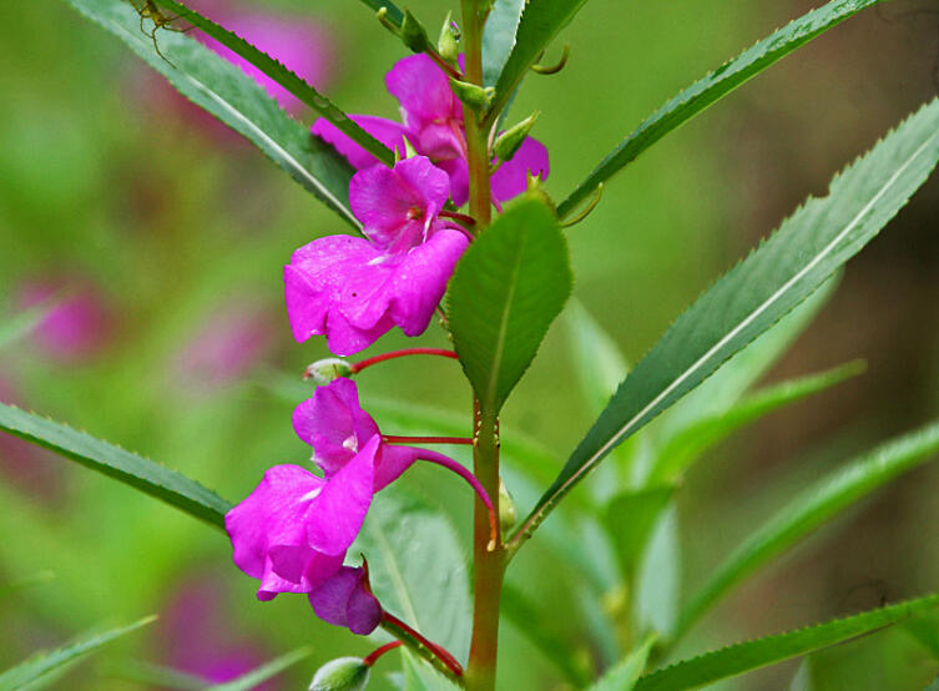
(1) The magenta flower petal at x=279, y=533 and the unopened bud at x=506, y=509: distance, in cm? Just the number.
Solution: 3.7
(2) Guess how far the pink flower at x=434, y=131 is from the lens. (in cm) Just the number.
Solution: 27.7
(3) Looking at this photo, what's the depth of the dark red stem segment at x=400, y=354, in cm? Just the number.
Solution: 26.1
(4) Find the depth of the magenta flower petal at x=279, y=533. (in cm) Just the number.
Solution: 25.2
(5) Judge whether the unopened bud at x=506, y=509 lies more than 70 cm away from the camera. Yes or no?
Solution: no
